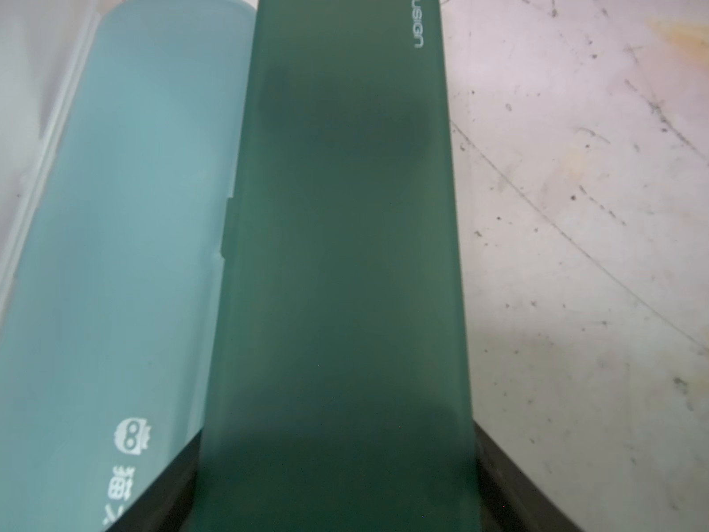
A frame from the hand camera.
Along the camera's viewing axis, the surface at (x=37, y=310) is 0.10 metres out.
The surface at (x=446, y=181) is at a depth of 0.10 metres.
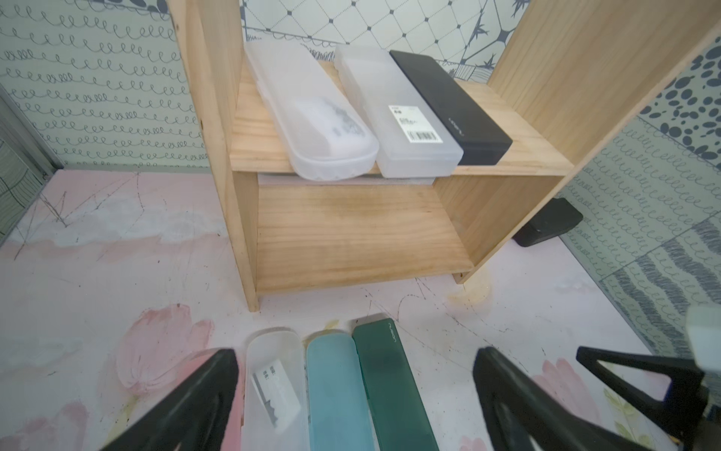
Along the camera's viewing axis, the surface at (x=417, y=339) is 0.42 metres out.
The surface at (x=381, y=209) is at a depth of 0.50 metres.
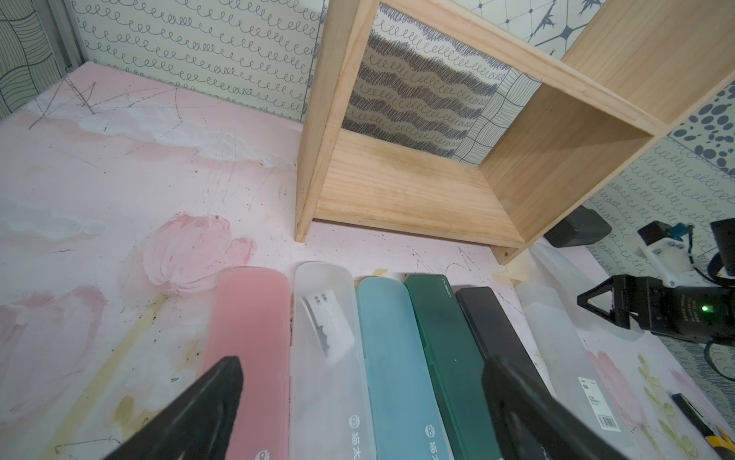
Along the camera's viewing axis, the surface at (x=465, y=160) is 0.74 metres out.
The surface at (x=76, y=262) is at a depth of 0.25 metres.
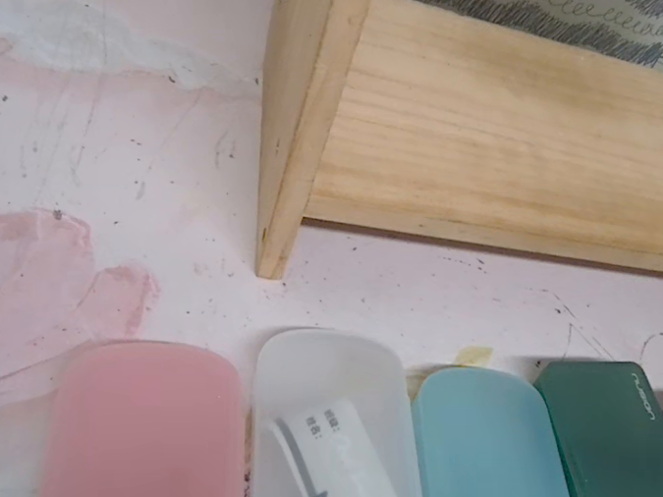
Along the camera's viewing axis, the surface at (x=599, y=18) is 0.63 metres out.
The surface at (x=126, y=178) is at a depth of 0.39 metres.
